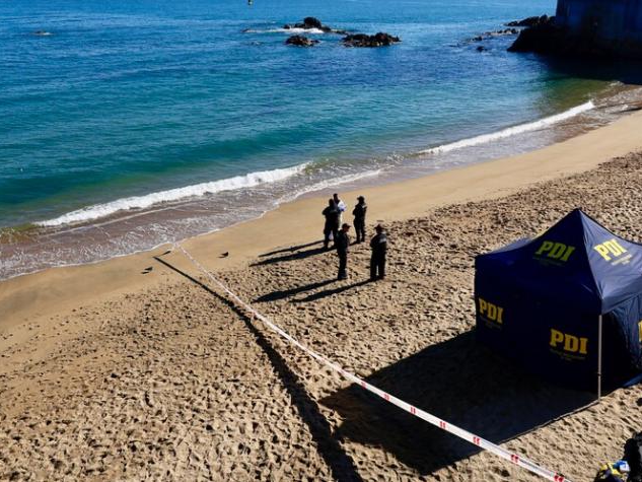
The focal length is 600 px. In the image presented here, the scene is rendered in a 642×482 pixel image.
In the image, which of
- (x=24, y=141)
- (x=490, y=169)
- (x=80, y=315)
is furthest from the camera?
(x=24, y=141)

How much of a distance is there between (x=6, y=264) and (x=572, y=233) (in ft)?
48.0

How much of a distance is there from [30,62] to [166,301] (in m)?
42.0

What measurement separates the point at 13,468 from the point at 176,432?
7.30 feet

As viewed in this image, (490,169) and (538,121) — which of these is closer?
(490,169)

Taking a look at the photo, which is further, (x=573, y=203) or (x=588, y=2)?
(x=588, y=2)

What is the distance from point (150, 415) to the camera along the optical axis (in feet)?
30.2

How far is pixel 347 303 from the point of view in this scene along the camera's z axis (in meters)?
12.3

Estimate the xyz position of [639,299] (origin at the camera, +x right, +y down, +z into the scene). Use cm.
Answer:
(460, 85, 847)

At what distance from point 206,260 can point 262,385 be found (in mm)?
7023

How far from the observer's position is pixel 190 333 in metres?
11.8

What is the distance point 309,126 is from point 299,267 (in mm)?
17136

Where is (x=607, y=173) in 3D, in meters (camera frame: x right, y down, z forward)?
(10.12, -2.40, 20.77)

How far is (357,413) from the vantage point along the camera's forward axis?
350 inches

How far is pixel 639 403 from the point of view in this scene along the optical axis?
8493 mm

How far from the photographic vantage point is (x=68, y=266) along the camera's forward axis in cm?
1635

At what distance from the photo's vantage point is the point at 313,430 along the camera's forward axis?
337 inches

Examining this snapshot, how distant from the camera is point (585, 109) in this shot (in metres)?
35.1

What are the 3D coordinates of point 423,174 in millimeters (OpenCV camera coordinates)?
(4088, -2670, 23688)

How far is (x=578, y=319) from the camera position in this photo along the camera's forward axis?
8304 millimetres

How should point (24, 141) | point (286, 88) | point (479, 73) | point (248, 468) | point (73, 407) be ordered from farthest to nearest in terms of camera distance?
point (479, 73), point (286, 88), point (24, 141), point (73, 407), point (248, 468)

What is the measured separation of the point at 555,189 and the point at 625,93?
2446 centimetres

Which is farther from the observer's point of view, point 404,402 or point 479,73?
point 479,73
